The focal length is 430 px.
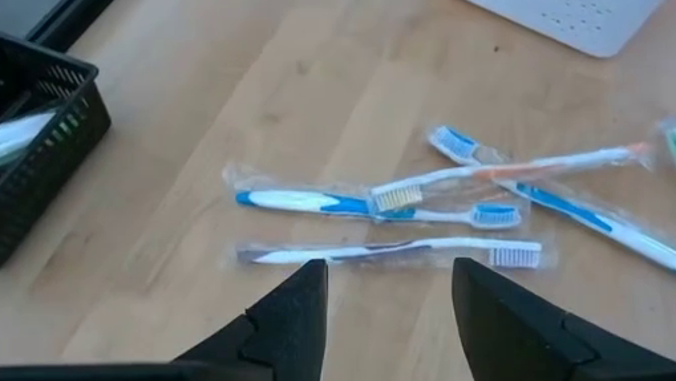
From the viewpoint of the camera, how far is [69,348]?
0.257m

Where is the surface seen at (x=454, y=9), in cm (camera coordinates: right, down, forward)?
(9.7, -15.0, 35.6)

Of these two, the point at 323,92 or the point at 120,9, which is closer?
the point at 323,92

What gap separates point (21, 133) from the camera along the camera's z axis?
0.969 ft

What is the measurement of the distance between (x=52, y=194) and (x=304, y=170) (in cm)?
17.4

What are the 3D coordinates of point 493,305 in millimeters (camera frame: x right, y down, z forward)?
(29, 22, 80)

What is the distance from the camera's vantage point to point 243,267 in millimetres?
271

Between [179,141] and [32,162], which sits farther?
[179,141]

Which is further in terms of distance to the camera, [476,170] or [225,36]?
[225,36]

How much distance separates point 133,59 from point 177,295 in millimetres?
208

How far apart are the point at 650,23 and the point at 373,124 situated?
0.238 metres

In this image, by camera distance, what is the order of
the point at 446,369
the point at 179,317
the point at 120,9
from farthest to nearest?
the point at 120,9, the point at 179,317, the point at 446,369

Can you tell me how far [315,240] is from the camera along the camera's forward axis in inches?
10.84

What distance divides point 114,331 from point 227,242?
0.084m

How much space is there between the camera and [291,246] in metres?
0.275

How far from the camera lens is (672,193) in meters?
0.270

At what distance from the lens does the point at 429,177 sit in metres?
0.279

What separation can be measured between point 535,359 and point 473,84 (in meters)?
0.284

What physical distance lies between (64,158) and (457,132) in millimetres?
268

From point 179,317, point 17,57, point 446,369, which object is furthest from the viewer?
point 17,57

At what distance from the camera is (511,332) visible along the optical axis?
7.4 cm

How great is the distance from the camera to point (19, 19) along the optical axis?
166.3 centimetres

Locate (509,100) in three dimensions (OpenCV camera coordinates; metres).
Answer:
(0.125, -0.066, 0.312)
